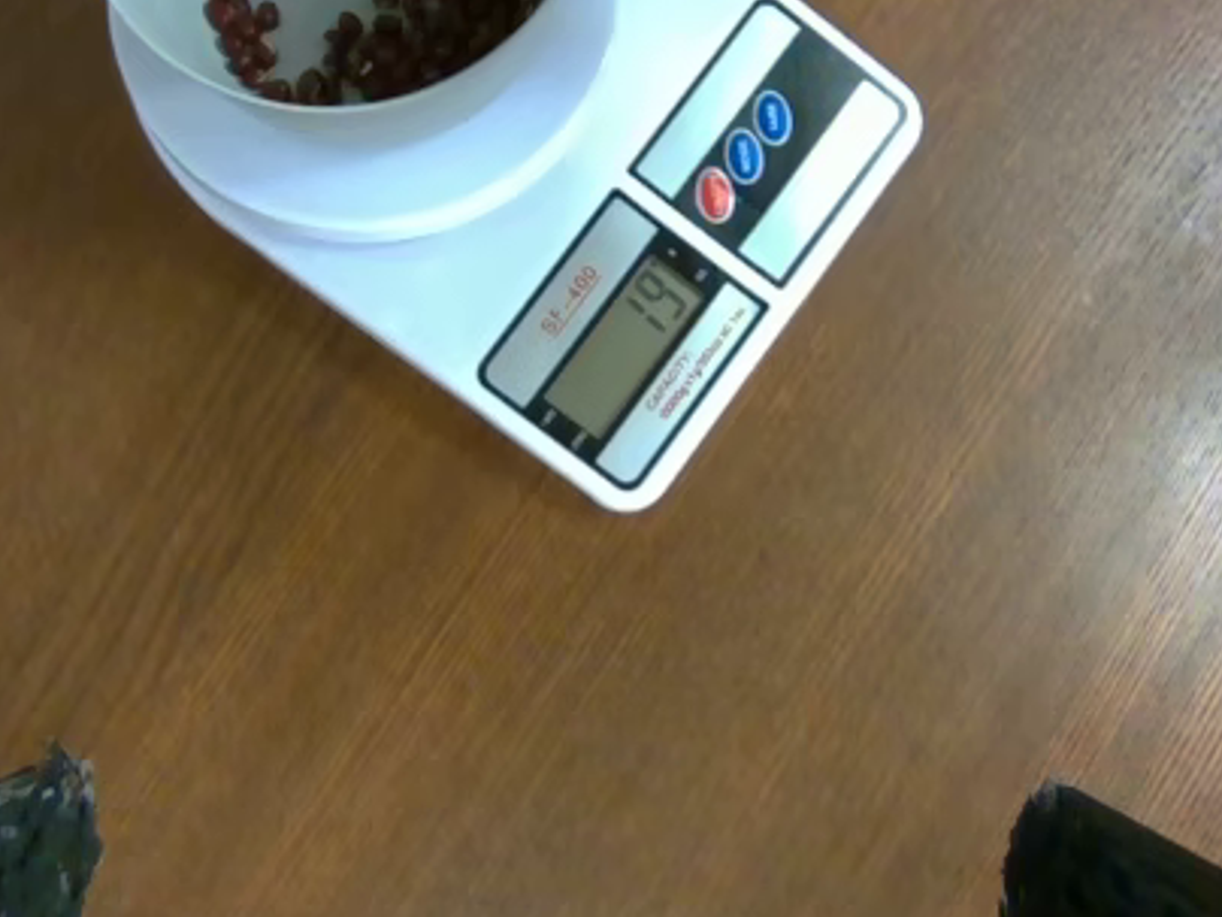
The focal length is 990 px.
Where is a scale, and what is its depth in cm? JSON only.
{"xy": [576, 240], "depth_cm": 27.7}
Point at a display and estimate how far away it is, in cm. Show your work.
Position in the image: (657, 304)
Endpoints: (572, 418), (677, 277)
Size in the image = √((677 − 572)² + (418 − 277)²) = 176 px
True size ≈ 5.0 cm
Distance = focal length × true size / size in the image = 990 × 5.0 / 176 = 28.1 cm
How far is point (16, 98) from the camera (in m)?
0.306
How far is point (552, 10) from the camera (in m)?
0.227
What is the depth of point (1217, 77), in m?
0.306
